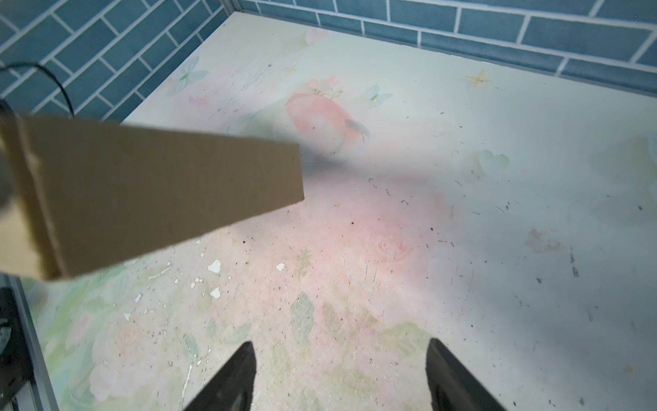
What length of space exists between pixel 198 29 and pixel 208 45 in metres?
0.10

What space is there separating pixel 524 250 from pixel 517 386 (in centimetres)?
12.0

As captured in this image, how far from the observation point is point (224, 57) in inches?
22.88

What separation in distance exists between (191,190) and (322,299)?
0.692 feet

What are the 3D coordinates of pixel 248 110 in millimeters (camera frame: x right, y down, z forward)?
(-152, -168, 469)

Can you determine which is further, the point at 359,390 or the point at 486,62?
the point at 486,62

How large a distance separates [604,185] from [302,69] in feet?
1.56

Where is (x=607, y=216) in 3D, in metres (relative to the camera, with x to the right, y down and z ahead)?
(0.284, 0.010, 0.230)

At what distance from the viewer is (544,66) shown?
34.2cm

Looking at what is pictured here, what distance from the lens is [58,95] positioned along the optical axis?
54.2 cm

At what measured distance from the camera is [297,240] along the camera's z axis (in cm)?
31.6

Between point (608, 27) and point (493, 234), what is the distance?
0.27m

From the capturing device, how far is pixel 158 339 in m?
0.31

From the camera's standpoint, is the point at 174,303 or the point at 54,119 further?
the point at 174,303

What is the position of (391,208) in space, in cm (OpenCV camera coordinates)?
(8.1, 0.4, 29.9)

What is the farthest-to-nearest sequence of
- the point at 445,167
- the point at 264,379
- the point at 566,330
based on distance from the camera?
1. the point at 445,167
2. the point at 264,379
3. the point at 566,330

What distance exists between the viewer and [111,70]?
58.7cm

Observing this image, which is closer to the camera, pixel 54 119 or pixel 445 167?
pixel 54 119

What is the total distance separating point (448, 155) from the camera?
30.9 centimetres

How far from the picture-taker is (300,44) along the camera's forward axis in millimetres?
517

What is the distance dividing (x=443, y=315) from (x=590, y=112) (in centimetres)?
29.5

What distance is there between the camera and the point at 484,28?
0.36 metres

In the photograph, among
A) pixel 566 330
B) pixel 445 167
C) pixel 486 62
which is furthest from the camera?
pixel 486 62
